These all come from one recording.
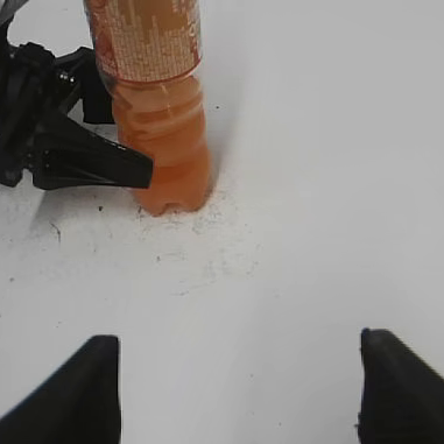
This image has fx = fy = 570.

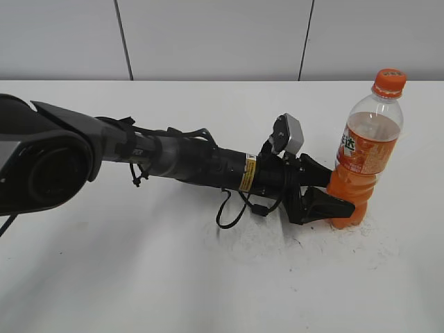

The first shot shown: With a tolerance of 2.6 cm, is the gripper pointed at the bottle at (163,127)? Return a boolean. False
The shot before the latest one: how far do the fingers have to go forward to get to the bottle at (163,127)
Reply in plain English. Projected onto the approach axis, the distance from the fingertips to the bottle at (163,127) comes to 22 cm.
